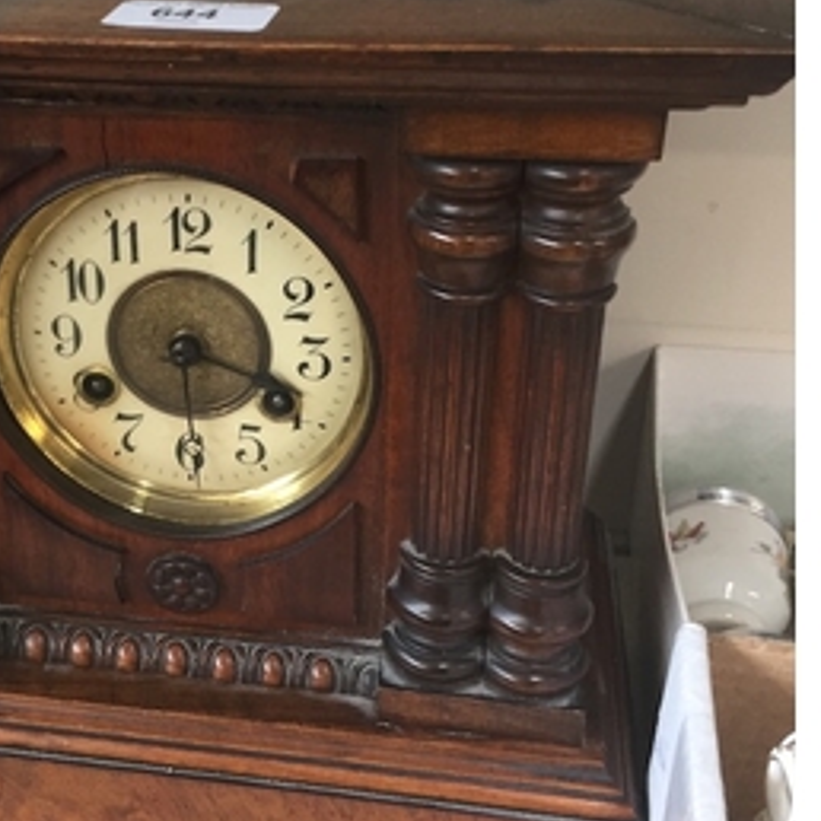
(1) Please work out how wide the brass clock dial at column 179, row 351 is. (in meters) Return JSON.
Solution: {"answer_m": 0.132}
